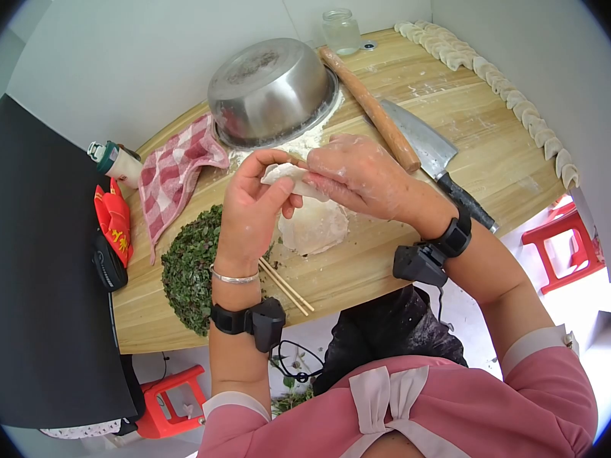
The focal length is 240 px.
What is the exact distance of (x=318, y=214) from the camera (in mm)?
351

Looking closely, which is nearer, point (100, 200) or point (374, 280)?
point (374, 280)

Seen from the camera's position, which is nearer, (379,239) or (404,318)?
(379,239)

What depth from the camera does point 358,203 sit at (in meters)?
0.217

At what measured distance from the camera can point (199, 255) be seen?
34.4 cm

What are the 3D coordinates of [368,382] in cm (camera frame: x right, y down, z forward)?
(8.4, 20.3, 25.5)

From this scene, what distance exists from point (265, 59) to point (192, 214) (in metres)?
0.345

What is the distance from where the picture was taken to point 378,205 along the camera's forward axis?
0.691ft

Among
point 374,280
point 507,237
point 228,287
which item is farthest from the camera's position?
point 507,237

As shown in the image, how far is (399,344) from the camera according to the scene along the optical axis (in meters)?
0.390

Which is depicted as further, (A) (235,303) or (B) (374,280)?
(B) (374,280)

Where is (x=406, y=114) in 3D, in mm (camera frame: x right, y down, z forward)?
(184, -206, 362)

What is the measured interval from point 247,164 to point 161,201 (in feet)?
1.148

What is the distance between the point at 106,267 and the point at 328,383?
580 mm

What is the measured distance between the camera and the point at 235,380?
0.268m

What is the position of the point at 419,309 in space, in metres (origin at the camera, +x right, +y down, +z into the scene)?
(0.227, 0.158, 0.408)

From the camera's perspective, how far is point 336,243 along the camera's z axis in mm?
336

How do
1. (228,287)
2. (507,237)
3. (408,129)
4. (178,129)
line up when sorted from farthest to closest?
(507,237), (178,129), (408,129), (228,287)

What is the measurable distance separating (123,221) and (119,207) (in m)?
0.035

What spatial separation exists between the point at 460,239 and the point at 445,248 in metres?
0.020

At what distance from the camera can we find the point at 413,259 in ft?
0.743

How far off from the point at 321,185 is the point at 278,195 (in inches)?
1.63

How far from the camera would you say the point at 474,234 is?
0.709 feet
